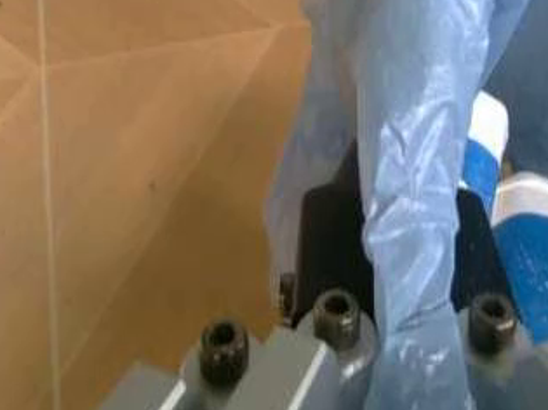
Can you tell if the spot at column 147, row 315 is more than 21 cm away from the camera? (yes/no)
Yes.
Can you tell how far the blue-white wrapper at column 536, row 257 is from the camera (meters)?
0.193 m.
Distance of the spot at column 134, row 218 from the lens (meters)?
0.457 m.
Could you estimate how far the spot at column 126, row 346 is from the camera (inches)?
16.7 in.
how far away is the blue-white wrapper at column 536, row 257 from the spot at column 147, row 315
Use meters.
0.307 m.
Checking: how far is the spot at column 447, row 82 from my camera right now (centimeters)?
9.8 cm.
